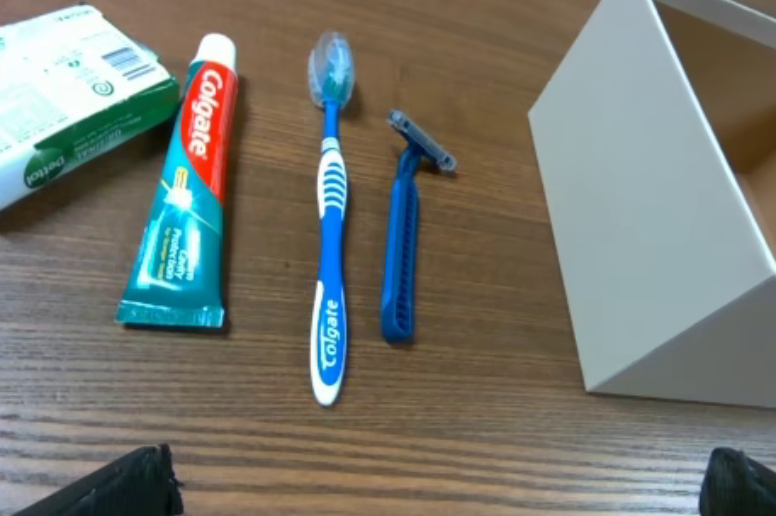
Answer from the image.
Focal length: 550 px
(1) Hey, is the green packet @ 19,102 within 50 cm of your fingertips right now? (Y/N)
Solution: Y.
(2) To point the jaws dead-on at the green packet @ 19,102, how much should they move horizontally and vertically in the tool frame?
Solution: 14.5 cm to the left, 4.4 cm up.
